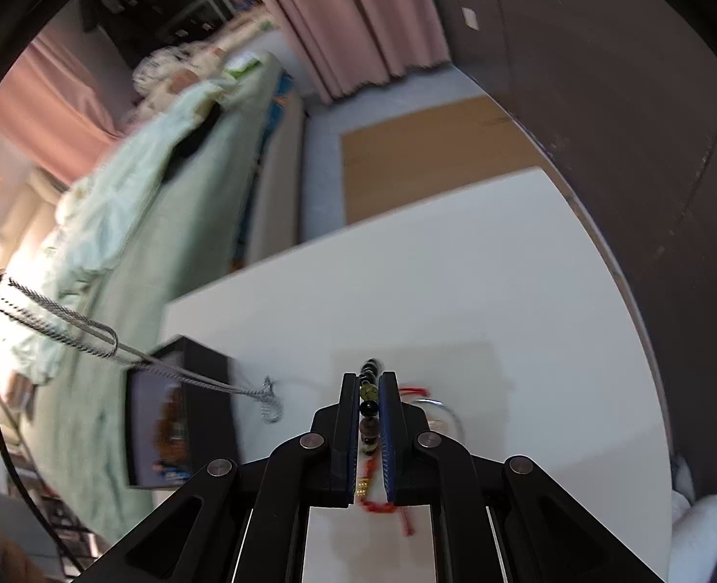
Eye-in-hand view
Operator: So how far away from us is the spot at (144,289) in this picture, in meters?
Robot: Around 0.40 m.
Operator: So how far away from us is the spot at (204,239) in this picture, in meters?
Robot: Around 0.46 m.
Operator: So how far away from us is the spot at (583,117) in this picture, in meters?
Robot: Around 0.45 m.
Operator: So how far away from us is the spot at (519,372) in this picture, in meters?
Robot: Around 0.16 m.
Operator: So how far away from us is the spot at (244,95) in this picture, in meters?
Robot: Around 0.74 m.
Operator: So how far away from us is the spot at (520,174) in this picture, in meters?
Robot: Around 0.22 m.
